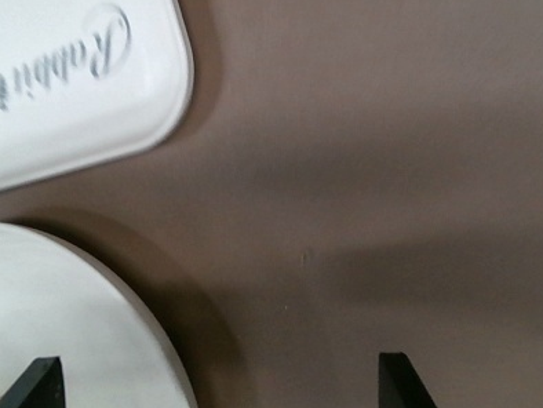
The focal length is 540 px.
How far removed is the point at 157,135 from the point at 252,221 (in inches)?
2.07

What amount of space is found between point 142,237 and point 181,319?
42mm

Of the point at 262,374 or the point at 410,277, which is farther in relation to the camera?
the point at 262,374

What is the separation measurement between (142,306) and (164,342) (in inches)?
0.74

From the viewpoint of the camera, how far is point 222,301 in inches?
9.36

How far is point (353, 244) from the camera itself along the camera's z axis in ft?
0.681

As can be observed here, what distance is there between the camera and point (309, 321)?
224 millimetres

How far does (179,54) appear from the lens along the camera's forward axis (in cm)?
21.0

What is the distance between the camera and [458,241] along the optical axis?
0.192m

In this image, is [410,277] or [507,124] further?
[410,277]

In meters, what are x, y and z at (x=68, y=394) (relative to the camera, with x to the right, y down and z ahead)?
(-0.109, 0.102, 0.289)

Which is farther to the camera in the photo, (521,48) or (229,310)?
(229,310)

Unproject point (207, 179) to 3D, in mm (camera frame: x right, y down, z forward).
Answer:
(-27, -10, 224)

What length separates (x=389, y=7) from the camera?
18.0 cm

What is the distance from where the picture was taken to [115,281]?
0.242 metres

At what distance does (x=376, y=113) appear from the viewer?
191 millimetres

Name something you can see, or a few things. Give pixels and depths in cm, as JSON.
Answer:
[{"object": "plate", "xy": [6, 334], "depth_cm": 29.6}]

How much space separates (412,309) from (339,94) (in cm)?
8.6
